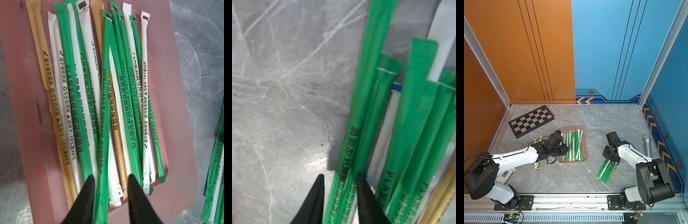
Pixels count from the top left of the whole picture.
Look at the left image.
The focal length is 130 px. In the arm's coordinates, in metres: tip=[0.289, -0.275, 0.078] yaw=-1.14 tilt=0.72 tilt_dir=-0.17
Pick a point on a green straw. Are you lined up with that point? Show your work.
Green straw: at (105, 116)
Spot straight below the gripper: (92, 162)
Offset right in the image: about 0.011 m
Offset up in the image: about 0.049 m
Image right, in the arm's axes = (cos(yaw), sin(yaw)) = (cos(-1.14), sin(-1.14)) = (0.418, -0.909)
Image up, in the arm's axes = (-sin(yaw), cos(yaw)) = (0.909, 0.418)
Move = offset right * image right + offset up * image up = 0.011 * (0.418, -0.909) + 0.049 * (0.909, 0.418) = (0.049, 0.010) m
New position = tip + move = (0.289, -0.275) + (0.049, 0.010) = (0.338, -0.265) m
Length of the move = sqrt(0.049^2 + 0.010^2) = 0.050 m
Lined up (within 0.02 m)? 0.050 >= 0.02, so no
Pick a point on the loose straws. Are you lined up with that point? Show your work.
Loose straws: at (221, 155)
Spot straight below the gripper: (92, 162)
Offset right in the image: about 0.280 m
Offset up in the image: about -0.022 m (measured in the arm's xy plane; from this camera angle, the point appears above the landing spot)
Image right, in the arm's axes = (cos(yaw), sin(yaw)) = (cos(-1.14), sin(-1.14)) = (0.418, -0.909)
Image up, in the arm's axes = (-sin(yaw), cos(yaw)) = (0.909, 0.418)
Move = offset right * image right + offset up * image up = 0.280 * (0.418, -0.909) + (-0.022) * (0.909, 0.418) = (0.097, -0.264) m
New position = tip + move = (0.289, -0.275) + (0.097, -0.264) = (0.386, -0.539) m
Length of the move = sqrt(0.097^2 + (-0.264)^2) = 0.281 m
Lined up (within 0.02 m)? 0.281 >= 0.02, so no
